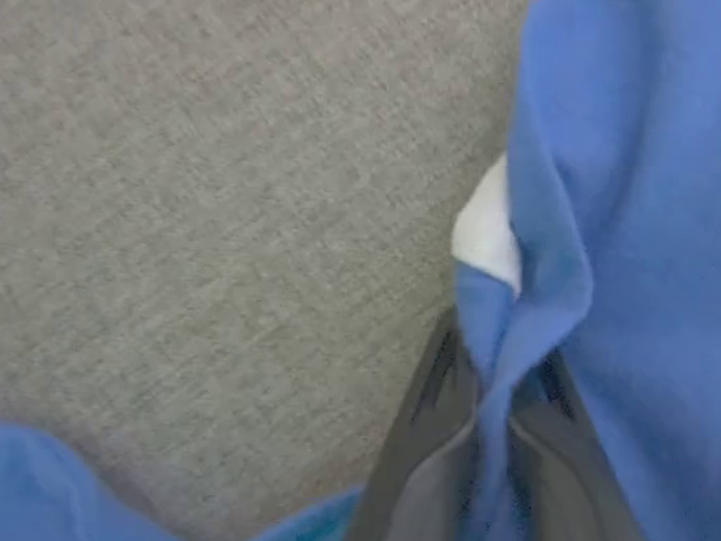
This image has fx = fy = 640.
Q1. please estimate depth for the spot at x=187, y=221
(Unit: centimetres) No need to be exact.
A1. 12

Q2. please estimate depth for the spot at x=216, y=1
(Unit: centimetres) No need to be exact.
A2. 13

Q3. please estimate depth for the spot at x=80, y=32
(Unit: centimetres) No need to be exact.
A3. 13

